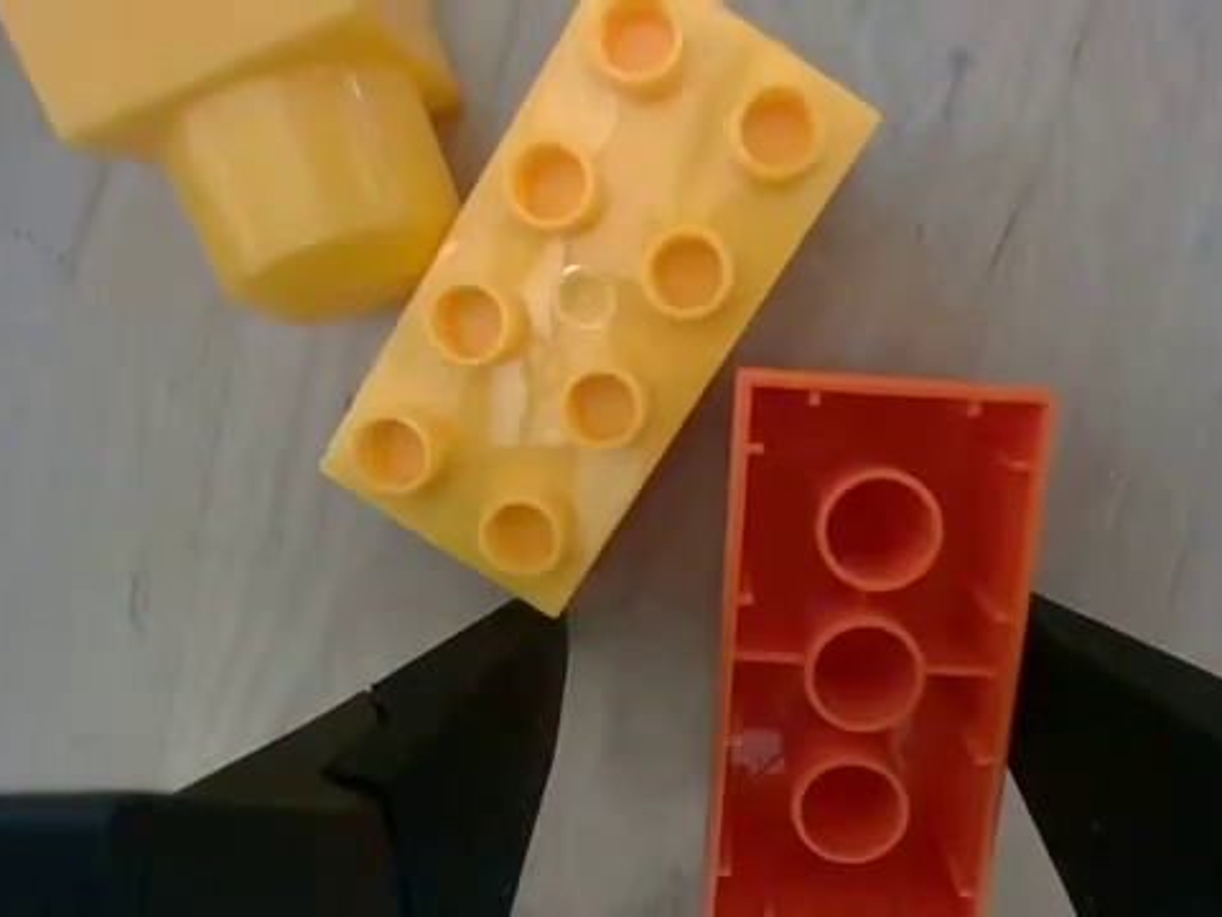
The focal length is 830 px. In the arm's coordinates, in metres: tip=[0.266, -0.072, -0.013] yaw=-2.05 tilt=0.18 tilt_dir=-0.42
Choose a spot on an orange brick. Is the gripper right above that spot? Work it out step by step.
Orange brick: at (874, 640)
Spot straight below the gripper: (765, 611)
Offset right in the picture ≈ 0.009 m
Offset up in the picture ≈ 0.004 m
Picture right, in the arm's axes = (cos(yaw), sin(yaw)) = (cos(-2.05), sin(-2.05)) = (-0.461, -0.887)
Picture up, in the arm's axes = (-sin(yaw), cos(yaw)) = (0.887, -0.461)
Move = offset right * picture right + offset up * picture up = 0.009 * (-0.461, -0.887) + 0.004 * (0.887, -0.461) = (-0.001, -0.010) m
New position = tip + move = (0.266, -0.072) + (-0.001, -0.010) = (0.265, -0.082) m
Length of the move = sqrt((-0.001)^2 + (-0.010)^2) = 0.010 m
Lined up (within 0.02 m)? 0.010 < 0.02, so yes
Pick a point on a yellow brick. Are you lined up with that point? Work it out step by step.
Yellow brick: at (594, 284)
Spot straight below the gripper: (765, 611)
Offset right in the picture ≈ -0.019 m
Offset up in the picture ≈ 0.041 m
Picture right, in the arm's axes = (cos(yaw), sin(yaw)) = (cos(-2.05), sin(-2.05)) = (-0.461, -0.887)
Picture up, in the arm's axes = (-sin(yaw), cos(yaw)) = (0.887, -0.461)
Move = offset right * picture right + offset up * picture up = -0.019 * (-0.461, -0.887) + 0.041 * (0.887, -0.461) = (0.045, -0.002) m
New position = tip + move = (0.266, -0.072) + (0.045, -0.002) = (0.311, -0.074) m
Length of the move = sqrt(0.045^2 + (-0.002)^2) = 0.045 m
Lined up (within 0.02 m)? 0.045 >= 0.02, so no
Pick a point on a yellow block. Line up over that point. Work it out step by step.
Yellow block: at (278, 128)
Spot straight below the gripper: (765, 611)
Offset right in the picture ≈ -0.046 m
Offset up in the picture ≈ 0.055 m
Picture right, in the arm's axes = (cos(yaw), sin(yaw)) = (cos(-2.05), sin(-2.05)) = (-0.461, -0.887)
Picture up, in the arm's axes = (-sin(yaw), cos(yaw)) = (0.887, -0.461)
Move = offset right * picture right + offset up * picture up = -0.046 * (-0.461, -0.887) + 0.055 * (0.887, -0.461) = (0.070, 0.015) m
New position = tip + move = (0.266, -0.072) + (0.070, 0.015) = (0.336, -0.057) m
Length of the move = sqrt(0.070^2 + 0.015^2) = 0.072 m
Lined up before the move (within 0.02 m)? 0.072 >= 0.02, so no
